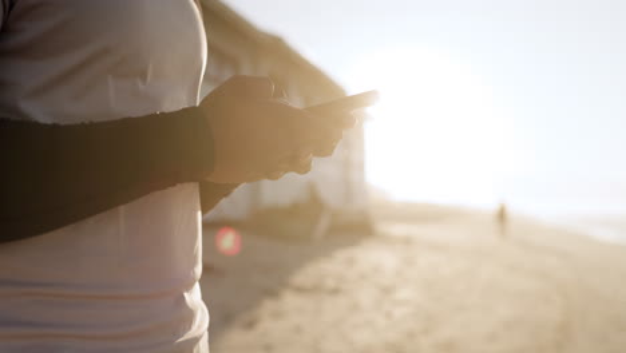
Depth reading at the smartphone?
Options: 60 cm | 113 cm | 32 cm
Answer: 60 cm
